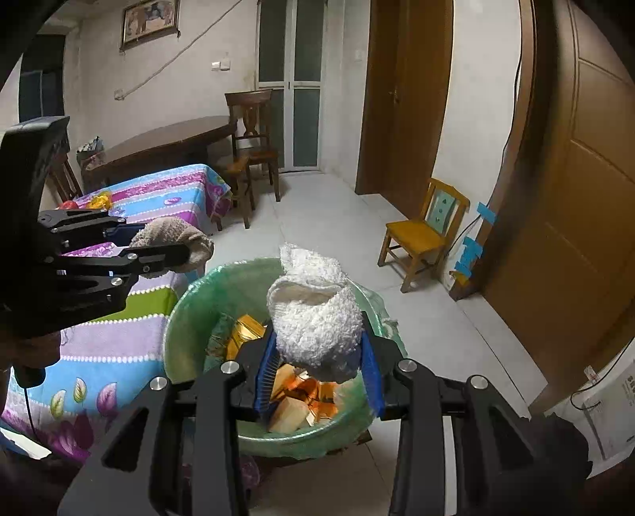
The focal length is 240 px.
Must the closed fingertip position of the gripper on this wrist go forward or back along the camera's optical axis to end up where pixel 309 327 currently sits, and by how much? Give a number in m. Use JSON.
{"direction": "back", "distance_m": 0.035}

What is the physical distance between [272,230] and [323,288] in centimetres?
160.2

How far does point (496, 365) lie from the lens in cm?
85.7

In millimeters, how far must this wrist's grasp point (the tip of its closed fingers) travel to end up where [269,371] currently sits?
49

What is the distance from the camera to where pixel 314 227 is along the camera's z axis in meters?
1.689

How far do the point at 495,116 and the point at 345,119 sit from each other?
5.362ft

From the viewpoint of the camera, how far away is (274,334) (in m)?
0.100

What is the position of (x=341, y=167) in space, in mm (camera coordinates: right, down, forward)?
(223, -973, 2351)

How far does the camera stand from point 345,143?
2.167 meters

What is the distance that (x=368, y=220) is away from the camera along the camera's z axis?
1777 millimetres

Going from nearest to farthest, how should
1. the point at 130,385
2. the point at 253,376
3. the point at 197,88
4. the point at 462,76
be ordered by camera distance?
1. the point at 253,376
2. the point at 130,385
3. the point at 462,76
4. the point at 197,88

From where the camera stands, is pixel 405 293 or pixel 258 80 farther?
pixel 258 80

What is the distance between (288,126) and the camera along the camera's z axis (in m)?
2.193

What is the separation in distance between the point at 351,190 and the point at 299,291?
2.229 meters

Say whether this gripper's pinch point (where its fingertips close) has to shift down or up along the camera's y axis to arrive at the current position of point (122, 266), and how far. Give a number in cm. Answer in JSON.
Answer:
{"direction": "up", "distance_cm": 3.5}

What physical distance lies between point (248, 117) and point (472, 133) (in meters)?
1.803

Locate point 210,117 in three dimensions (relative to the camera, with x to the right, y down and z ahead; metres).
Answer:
(-0.954, -1.271, 1.692)

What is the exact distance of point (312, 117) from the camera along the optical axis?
2186mm

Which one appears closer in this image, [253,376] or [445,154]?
[253,376]

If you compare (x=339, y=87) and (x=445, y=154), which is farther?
(x=339, y=87)

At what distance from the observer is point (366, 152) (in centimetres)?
188.7

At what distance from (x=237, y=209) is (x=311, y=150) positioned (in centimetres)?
112.4

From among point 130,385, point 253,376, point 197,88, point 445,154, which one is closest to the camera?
point 253,376

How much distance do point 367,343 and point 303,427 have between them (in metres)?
0.227

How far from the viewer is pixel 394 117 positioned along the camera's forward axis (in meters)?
1.630

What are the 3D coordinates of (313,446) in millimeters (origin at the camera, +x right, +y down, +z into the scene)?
(-5, 158, 168)

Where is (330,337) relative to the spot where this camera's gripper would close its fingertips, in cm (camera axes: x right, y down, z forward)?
(0.3, -0.8, -3.7)
